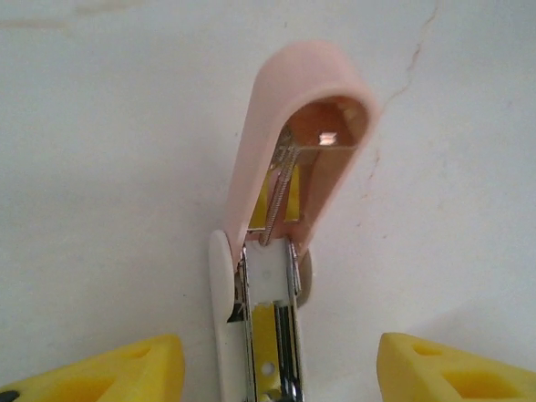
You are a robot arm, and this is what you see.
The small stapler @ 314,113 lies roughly 0.061 m from the fingertips.
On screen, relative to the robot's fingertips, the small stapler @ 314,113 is higher.
